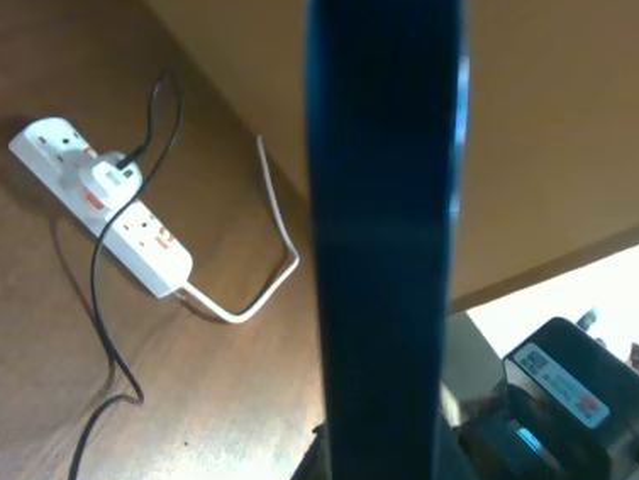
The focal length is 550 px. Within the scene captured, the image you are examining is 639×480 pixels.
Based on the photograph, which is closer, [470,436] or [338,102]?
[338,102]

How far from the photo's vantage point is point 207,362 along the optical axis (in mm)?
626

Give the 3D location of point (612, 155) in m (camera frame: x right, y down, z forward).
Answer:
(0.446, -0.129, 0.781)

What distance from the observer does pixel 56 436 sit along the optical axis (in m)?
0.46

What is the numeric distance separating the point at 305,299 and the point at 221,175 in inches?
8.61

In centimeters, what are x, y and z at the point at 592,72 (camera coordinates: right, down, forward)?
(39.1, -24.2, 73.8)

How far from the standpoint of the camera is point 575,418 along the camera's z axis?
14.1cm

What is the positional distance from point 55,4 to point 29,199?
0.30m

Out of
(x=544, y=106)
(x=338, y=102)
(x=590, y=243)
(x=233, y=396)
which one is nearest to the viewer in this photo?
(x=338, y=102)

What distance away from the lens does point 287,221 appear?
0.91m

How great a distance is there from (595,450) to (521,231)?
792 mm

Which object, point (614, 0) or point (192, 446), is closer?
point (192, 446)

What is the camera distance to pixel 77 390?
49.5 cm

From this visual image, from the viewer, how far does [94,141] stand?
64.9 centimetres

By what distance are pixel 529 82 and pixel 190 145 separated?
494 mm

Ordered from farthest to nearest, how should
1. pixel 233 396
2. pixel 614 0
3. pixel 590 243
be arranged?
1. pixel 590 243
2. pixel 614 0
3. pixel 233 396

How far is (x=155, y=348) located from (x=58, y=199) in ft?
0.57

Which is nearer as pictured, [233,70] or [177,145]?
[177,145]

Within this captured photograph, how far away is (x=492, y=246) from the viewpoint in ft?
2.99

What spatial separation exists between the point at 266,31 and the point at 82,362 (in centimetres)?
56.4

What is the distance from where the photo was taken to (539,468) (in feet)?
0.59

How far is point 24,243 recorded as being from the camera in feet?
1.72

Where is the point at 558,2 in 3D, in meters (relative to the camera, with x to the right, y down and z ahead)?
(0.328, -0.328, 0.713)
